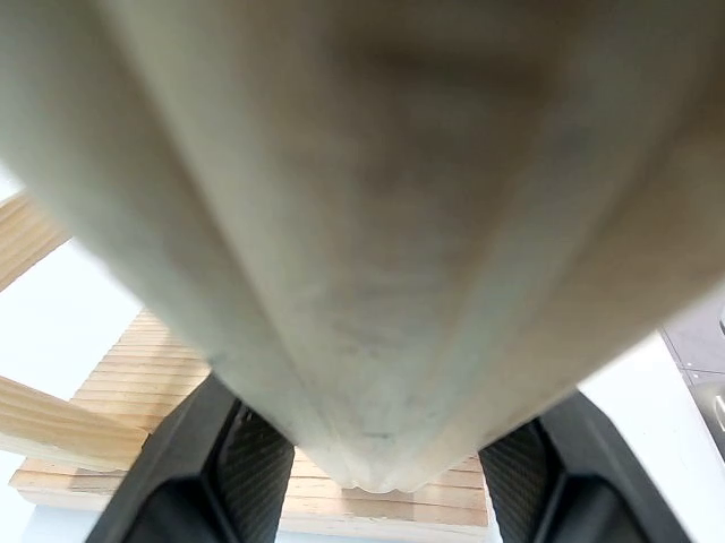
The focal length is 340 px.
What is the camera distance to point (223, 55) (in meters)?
0.043

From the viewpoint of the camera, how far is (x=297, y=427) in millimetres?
68

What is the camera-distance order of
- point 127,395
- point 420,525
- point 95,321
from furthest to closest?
1. point 95,321
2. point 127,395
3. point 420,525

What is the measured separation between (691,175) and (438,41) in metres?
0.037

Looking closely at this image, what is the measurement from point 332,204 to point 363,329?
0.018 meters

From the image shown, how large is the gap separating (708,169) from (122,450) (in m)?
0.209

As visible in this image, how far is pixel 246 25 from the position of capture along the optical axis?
0.043 meters

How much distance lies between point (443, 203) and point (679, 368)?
27.6 centimetres

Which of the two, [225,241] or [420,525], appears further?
[420,525]

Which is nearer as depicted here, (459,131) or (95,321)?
(459,131)

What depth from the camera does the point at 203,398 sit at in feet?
0.213

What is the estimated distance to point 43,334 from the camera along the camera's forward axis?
0.788 ft

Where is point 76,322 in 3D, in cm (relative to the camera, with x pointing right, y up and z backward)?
(-21.7, -2.0, -25.0)

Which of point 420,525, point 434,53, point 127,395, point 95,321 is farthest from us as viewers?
point 95,321

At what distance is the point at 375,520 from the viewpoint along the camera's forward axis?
0.124m

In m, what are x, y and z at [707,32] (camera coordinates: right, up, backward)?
(0.041, 0.033, -0.041)

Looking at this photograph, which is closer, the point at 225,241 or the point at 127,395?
the point at 225,241

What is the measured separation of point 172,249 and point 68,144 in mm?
19

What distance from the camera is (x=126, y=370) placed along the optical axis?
0.195 meters

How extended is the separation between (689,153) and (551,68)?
0.022 m

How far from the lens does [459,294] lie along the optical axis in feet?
0.156

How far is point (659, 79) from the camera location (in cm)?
4.4

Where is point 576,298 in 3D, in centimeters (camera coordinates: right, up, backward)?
(2.8, 0.0, -4.8)
